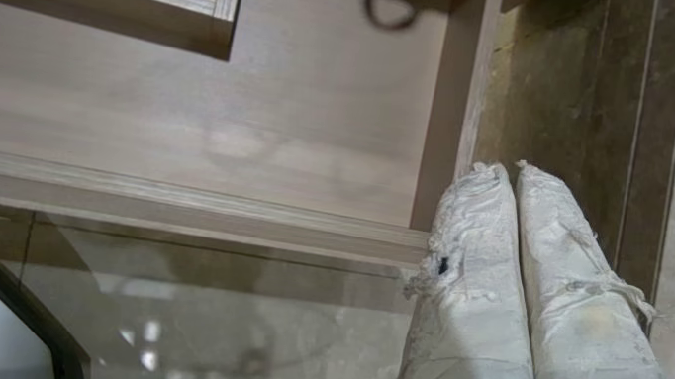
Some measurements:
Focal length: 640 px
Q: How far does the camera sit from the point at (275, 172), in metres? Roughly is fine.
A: Maybe 0.77 metres.
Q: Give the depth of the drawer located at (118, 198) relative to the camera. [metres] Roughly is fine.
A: Maybe 0.62 metres.
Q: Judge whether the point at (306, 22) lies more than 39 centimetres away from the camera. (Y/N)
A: Y
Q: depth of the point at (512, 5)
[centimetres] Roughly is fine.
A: Approximately 87 centimetres.
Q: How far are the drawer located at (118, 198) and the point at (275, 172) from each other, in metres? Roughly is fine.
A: About 0.19 metres.
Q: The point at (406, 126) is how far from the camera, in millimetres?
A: Roughly 805 millimetres.
